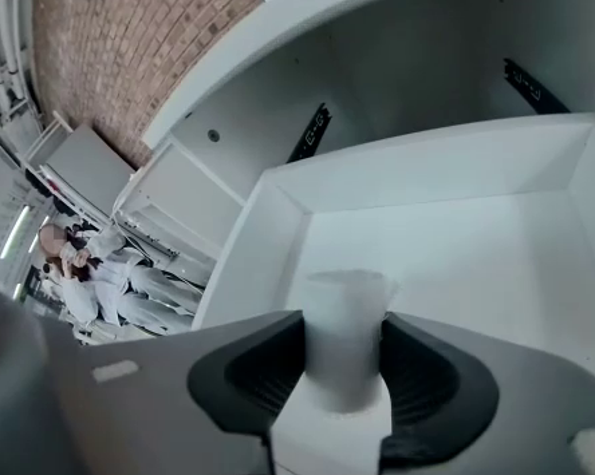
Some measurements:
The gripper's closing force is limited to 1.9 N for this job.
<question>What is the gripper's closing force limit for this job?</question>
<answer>1.9 N</answer>
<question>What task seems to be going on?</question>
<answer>Placing an object in a drawer, or taking it out</answer>
<question>What's the camera's distance to the white open desk drawer at (476, 256)? No need to be exact.</question>
<answer>About 13cm.</answer>
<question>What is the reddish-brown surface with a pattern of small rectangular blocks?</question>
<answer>It is a brick wall.</answer>
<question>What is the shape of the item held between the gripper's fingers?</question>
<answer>It is roughly cylindrical.</answer>
